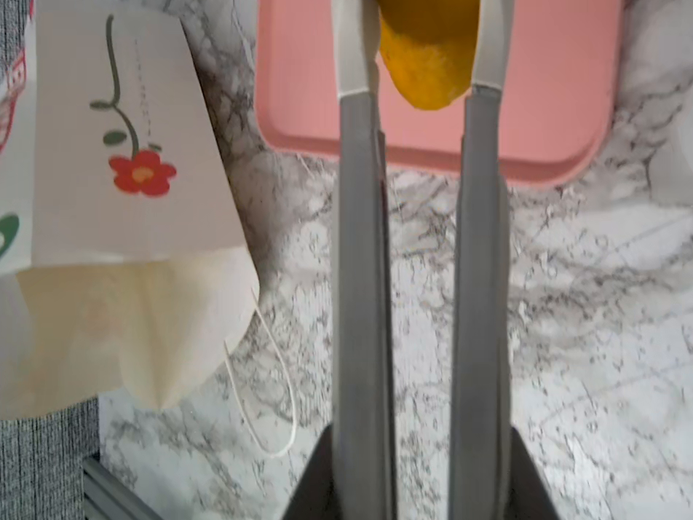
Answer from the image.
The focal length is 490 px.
Operator: From where this photo was taken, how far away is the spot at pixel 345,311 (centimeters)? Format: JSON
Robot: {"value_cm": 7.6}
Operator: From where this photo was taken, how far away is the spot at pixel 437,373 (centimeters)? Format: JSON
Robot: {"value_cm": 29.4}
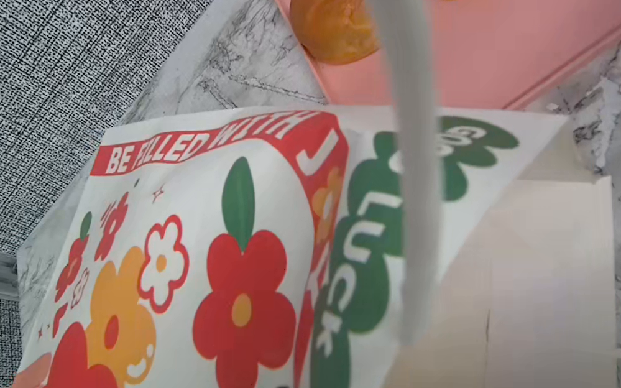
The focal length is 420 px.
Operator: From where this photo was taken, how far away is the spot at pixel 286,55 (centimeters)? Format: JSON
Robot: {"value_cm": 37.2}
Operator: From where this photo was taken, how far away is the spot at pixel 511,87 (centimeters)? Format: JSON
Robot: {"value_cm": 25.0}
